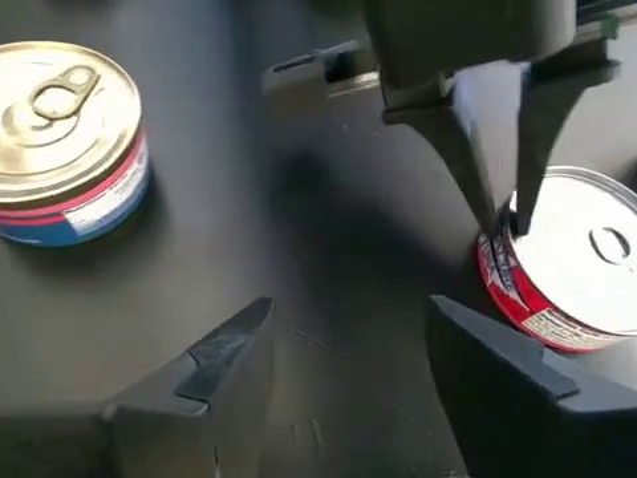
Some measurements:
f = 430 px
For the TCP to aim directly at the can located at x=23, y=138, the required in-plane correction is 12.6 centimetres left and 3.5 centimetres up.
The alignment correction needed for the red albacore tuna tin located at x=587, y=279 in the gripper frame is 10.1 centimetres right and 2.1 centimetres down.
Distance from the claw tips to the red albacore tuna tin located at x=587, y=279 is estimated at 12.2 centimetres.
